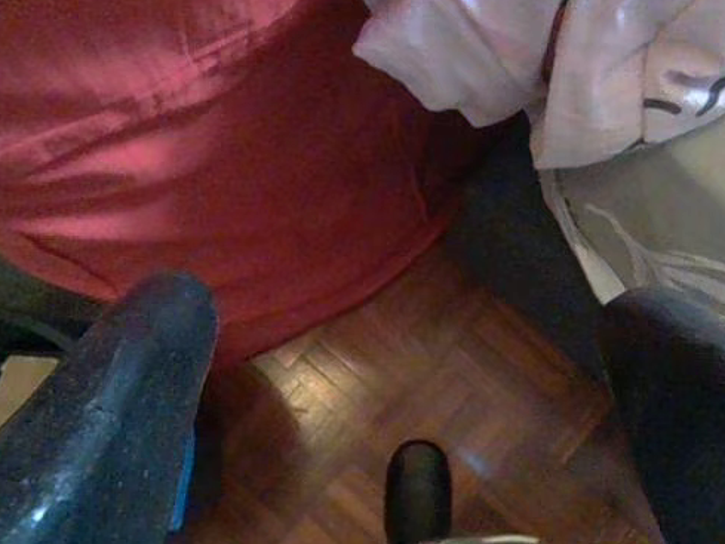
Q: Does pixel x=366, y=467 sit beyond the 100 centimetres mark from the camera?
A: no
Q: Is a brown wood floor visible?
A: yes
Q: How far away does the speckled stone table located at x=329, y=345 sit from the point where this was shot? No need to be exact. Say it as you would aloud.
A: speckled stone table not found
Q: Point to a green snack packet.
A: no green snack packet in view
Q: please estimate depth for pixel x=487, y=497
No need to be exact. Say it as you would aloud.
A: sixty-four centimetres
